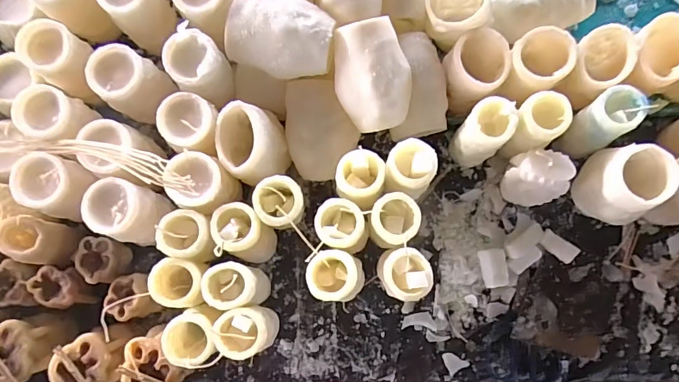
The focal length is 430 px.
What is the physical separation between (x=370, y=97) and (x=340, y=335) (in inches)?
11.16

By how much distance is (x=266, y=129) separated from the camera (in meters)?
0.475

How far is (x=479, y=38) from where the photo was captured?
493mm

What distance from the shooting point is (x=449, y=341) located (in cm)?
50.6

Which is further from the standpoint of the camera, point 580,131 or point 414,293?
point 580,131

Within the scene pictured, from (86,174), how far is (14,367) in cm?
21.6

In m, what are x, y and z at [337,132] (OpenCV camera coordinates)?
(-0.003, -0.067, 0.510)

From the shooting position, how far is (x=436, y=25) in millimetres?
489

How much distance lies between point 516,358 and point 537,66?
0.341m

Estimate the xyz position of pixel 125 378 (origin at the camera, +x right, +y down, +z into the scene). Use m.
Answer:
(-0.222, 0.196, 0.437)

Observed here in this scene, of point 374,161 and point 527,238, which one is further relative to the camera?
point 527,238

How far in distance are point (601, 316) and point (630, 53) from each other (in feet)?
0.989

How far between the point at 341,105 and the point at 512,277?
0.956 ft

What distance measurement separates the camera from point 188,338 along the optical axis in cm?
46.2

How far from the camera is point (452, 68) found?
0.487 m

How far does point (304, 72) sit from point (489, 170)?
258 mm

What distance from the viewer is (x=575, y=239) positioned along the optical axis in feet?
1.716

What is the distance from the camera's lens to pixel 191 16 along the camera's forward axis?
1.596 feet

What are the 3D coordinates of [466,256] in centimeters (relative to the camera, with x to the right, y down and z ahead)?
(15.6, 8.1, 52.1)

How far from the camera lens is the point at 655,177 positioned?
0.450 m
